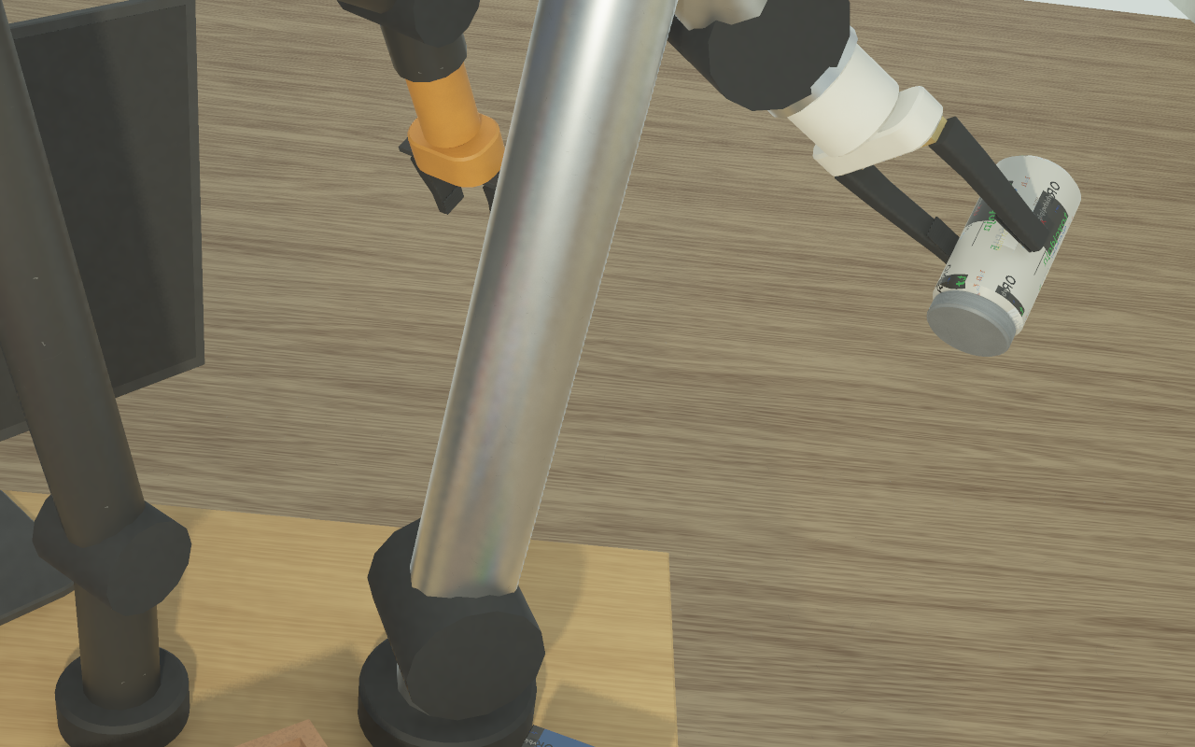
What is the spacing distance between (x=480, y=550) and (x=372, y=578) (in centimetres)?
13.0

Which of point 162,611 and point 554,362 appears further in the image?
point 162,611

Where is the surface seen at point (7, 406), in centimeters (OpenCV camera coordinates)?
(-46.9, 2.6, 124.4)

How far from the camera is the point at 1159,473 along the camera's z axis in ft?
9.622

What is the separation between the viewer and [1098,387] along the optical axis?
10.398 ft

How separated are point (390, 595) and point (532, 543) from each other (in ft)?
0.906

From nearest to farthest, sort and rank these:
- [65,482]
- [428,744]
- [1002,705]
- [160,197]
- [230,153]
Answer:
1. [65,482]
2. [428,744]
3. [160,197]
4. [1002,705]
5. [230,153]

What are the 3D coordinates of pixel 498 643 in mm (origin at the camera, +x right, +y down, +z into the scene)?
(-71, 192, 1113)

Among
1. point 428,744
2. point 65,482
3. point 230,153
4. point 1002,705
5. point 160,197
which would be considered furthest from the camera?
point 230,153

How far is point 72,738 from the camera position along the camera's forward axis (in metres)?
1.133

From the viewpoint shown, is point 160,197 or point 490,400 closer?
point 490,400

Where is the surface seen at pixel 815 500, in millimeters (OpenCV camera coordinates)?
(381, 223, 2738)

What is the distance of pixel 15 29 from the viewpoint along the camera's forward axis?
110.0cm

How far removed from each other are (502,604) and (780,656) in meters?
1.363

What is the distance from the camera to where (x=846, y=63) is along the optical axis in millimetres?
1050

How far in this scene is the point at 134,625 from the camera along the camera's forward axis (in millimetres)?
1097

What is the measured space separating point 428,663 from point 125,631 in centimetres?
21.2

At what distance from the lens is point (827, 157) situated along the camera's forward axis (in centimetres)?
112.3

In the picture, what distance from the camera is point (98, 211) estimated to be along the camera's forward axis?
4.008 feet

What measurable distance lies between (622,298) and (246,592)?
2.002 m

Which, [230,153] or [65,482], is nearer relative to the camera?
[65,482]

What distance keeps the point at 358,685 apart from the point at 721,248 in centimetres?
239.2

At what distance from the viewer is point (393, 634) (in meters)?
1.128
